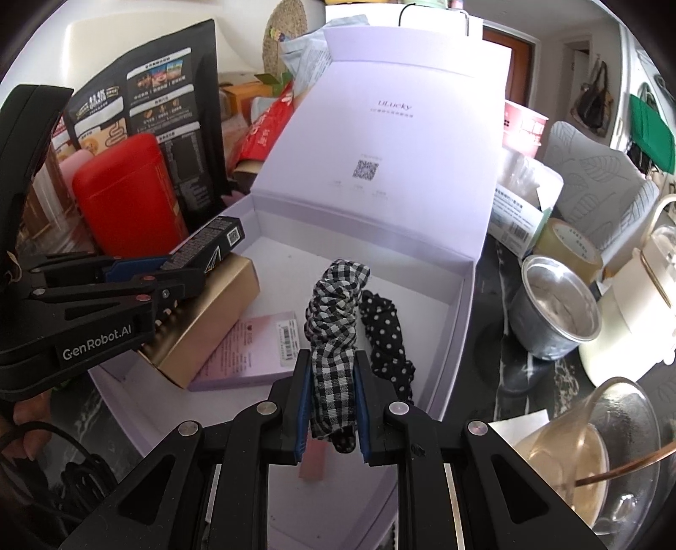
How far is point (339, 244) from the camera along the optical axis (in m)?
0.23

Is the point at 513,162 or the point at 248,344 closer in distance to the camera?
the point at 248,344

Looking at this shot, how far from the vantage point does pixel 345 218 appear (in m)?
0.21

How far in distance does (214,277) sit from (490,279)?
10.27 inches

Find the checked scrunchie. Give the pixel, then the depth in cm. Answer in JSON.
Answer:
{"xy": [334, 305], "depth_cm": 12.2}

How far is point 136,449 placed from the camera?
12.5 cm

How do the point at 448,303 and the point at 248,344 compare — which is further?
the point at 448,303

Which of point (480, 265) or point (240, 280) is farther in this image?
point (480, 265)

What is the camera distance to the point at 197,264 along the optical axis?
15.4 centimetres

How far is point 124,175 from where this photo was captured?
15.0cm

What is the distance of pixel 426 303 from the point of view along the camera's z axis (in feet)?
0.71

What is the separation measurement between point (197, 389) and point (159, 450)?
0.404ft

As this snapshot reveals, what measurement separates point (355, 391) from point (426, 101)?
266mm

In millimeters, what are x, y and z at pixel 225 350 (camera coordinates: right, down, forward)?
(-75, 43, 170)

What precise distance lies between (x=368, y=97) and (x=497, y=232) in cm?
22.7

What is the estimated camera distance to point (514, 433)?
5.16 inches

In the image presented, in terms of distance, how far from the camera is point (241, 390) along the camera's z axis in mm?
165

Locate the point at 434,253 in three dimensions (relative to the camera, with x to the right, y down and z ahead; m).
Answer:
(0.079, -0.027, 0.190)
